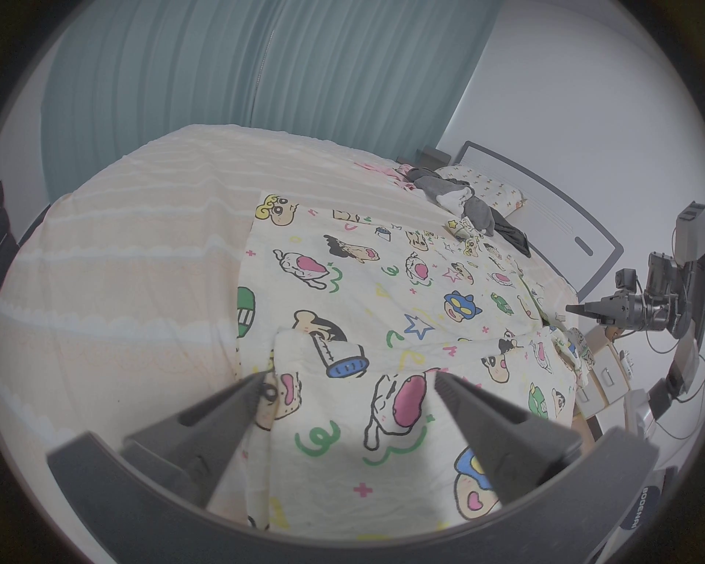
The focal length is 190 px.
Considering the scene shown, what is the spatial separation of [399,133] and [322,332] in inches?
73.91

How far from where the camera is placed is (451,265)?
268 mm

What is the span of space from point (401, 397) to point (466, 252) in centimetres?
33.8

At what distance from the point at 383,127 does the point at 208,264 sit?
1.72 meters

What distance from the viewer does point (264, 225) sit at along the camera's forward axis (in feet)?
0.57

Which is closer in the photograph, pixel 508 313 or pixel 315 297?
pixel 315 297

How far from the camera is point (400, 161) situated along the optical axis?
159.9cm

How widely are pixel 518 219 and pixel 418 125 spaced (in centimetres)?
119.4

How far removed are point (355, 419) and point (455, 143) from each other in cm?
218.6

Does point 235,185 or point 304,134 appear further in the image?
point 304,134

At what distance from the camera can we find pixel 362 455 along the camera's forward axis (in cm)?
6.6

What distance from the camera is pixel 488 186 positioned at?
1.12m

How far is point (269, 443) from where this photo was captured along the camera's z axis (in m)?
0.06

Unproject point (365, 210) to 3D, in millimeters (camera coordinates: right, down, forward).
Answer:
(23, -118, 304)

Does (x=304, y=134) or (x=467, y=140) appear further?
(x=467, y=140)

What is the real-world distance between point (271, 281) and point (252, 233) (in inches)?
2.51

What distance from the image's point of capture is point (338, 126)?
112.9 cm

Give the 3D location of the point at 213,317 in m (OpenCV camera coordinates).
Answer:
(-0.085, 0.022, 0.101)

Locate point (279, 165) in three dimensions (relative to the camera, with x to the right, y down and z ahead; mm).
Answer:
(-154, -250, 356)

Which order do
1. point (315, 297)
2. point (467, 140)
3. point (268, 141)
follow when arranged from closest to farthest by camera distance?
point (315, 297) → point (268, 141) → point (467, 140)

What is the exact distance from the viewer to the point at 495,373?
12.0 centimetres

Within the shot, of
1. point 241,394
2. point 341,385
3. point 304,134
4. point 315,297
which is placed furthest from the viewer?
point 304,134

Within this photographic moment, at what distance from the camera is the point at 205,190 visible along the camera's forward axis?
0.662 ft
